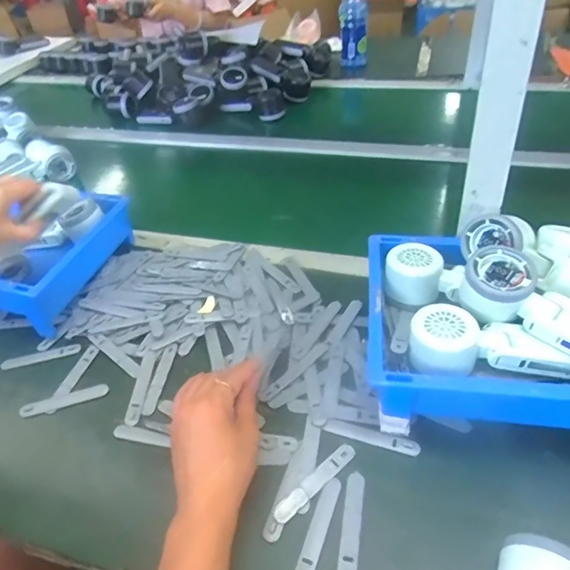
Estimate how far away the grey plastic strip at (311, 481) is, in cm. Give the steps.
Opposite edges: (275, 520), (352, 447)
True size ≈ 9.5 cm
Size in the image = √((352 − 275)² + (520 − 447)²) = 106 px
Focal length ≈ 490 px
Distance from the camera = focal length × true size / size in the image = 490 × 9.5 / 106 = 43.9 cm
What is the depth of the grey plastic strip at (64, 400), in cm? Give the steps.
Opposite edges: (20, 415), (108, 387)
True size ≈ 10.3 cm
Size in the image = √((108 − 20)² + (415 − 387)²) = 92 px
Distance from the camera = focal length × true size / size in the image = 490 × 10.3 / 92 = 54.9 cm
